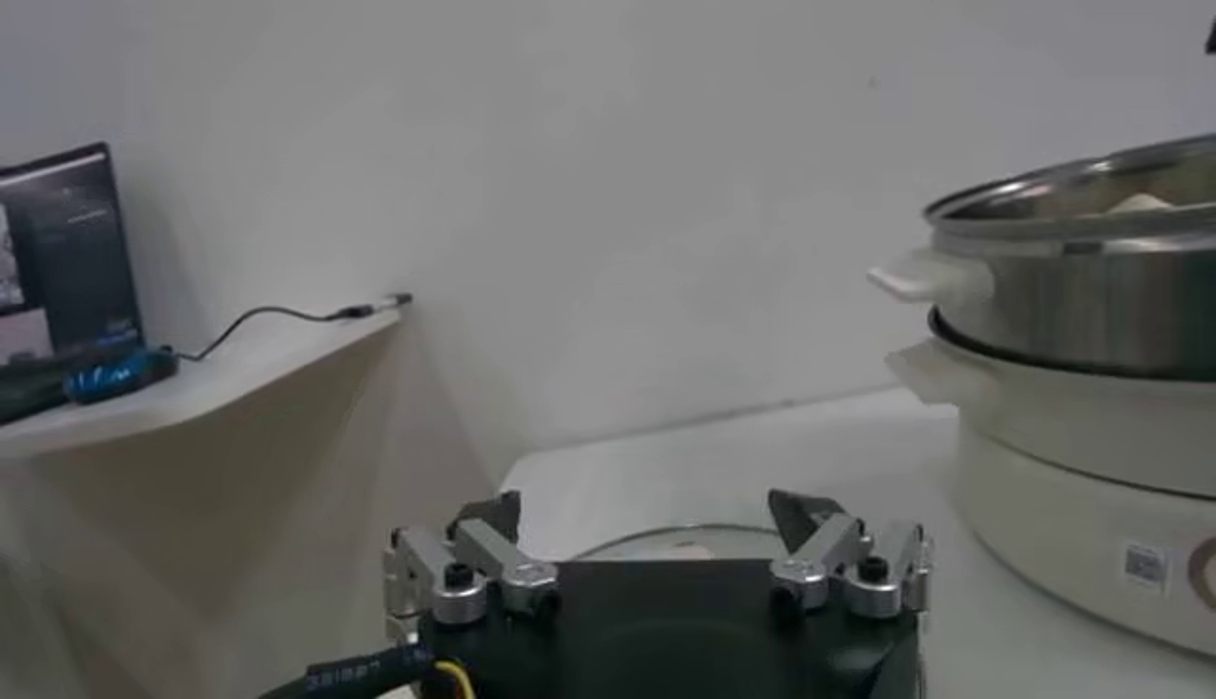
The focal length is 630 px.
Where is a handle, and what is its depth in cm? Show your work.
Position in the image: (935, 278)
Endpoints: (869, 276), (992, 276)
Span in the image = 992 - 869 = 123 px
Actual span ≈ 6.9 cm
Depth = focal length × actual span / span in the image = 630 × 6.9 / 123 = 35.3 cm
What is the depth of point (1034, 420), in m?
0.322
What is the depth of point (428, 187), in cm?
70.9
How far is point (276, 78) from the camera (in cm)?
69.4
